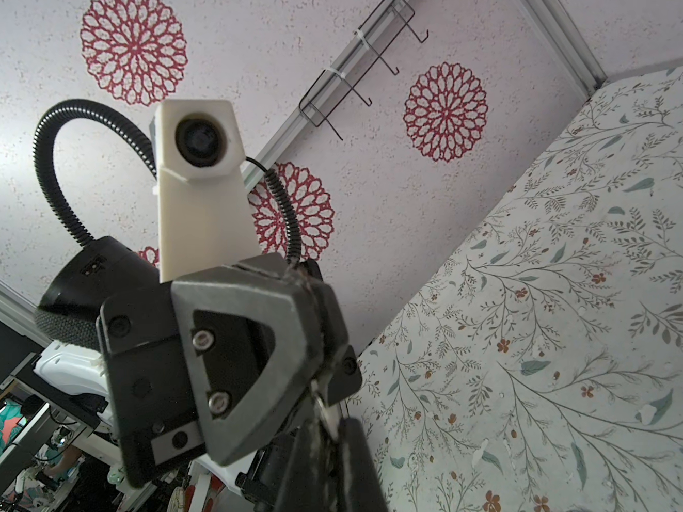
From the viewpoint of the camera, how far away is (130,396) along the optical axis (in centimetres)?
13.2

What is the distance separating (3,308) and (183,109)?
2.340 ft

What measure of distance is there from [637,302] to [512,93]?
0.47m

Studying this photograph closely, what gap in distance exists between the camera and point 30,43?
0.52 m

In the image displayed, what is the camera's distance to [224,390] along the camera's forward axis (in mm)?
126

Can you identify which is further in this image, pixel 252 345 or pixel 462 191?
pixel 462 191

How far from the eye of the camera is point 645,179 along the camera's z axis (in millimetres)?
433

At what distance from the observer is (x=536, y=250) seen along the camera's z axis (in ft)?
1.64

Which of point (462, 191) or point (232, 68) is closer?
point (232, 68)

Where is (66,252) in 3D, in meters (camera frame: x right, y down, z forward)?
(-0.499, -0.006, 0.613)

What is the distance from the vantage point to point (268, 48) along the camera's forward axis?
23.07 inches

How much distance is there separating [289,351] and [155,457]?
89mm

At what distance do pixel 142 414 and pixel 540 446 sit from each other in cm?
35.1

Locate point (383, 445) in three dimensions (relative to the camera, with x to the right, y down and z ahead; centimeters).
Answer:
(5.7, 24.3, 48.9)

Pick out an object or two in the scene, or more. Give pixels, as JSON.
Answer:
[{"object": "small silver key", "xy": [324, 411]}]

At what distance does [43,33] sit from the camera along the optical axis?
0.52 meters

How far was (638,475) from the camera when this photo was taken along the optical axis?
0.28 meters
